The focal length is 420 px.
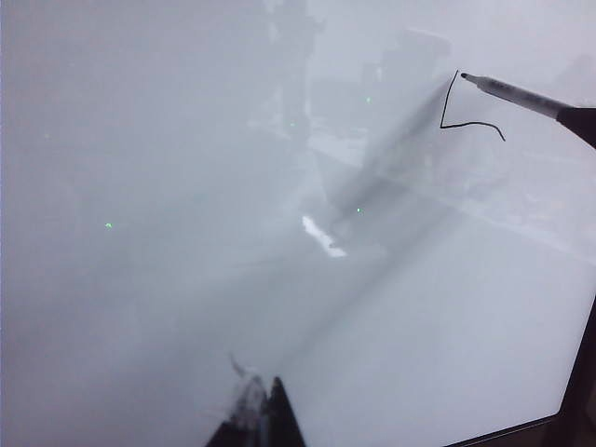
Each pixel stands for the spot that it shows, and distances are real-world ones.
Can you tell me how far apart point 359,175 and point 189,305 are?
0.665 feet

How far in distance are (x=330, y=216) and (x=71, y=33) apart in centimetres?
25.2

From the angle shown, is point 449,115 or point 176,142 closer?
point 176,142

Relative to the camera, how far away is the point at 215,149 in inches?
13.24

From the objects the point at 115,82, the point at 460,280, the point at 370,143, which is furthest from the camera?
the point at 460,280

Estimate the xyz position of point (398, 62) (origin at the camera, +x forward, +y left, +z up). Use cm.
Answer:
(38.2, -8.3, 14.6)

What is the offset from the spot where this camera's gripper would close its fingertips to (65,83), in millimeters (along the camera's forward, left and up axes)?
(170, 140, 126)

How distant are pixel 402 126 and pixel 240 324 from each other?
0.25 m

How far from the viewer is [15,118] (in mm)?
266

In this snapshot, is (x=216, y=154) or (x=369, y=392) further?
(x=369, y=392)

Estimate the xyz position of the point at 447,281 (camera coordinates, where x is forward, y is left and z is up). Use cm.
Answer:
(51.1, -17.1, -6.9)

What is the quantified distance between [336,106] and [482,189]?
21.1cm

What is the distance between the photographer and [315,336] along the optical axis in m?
0.47

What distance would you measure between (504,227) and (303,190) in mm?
270

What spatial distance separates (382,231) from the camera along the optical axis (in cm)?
44.8

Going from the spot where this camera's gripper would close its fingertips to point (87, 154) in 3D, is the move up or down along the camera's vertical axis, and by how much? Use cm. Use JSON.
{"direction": "up", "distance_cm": 8.6}

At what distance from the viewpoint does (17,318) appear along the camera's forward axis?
1.037ft

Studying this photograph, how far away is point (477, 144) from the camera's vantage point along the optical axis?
45.0 cm

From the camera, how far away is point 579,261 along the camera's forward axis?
577 millimetres

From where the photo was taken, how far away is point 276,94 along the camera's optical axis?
341 millimetres

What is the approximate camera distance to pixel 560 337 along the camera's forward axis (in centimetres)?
62.3

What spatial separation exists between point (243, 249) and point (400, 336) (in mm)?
244

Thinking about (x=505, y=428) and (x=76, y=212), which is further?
(x=505, y=428)

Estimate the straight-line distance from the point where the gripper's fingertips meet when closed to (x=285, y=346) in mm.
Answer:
382

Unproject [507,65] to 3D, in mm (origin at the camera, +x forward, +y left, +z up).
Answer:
(429, -203, 160)

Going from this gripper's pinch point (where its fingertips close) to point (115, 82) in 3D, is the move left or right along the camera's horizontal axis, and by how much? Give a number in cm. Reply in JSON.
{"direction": "left", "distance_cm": 11.5}

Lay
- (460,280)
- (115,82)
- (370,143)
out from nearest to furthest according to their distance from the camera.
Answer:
(115,82) → (370,143) → (460,280)
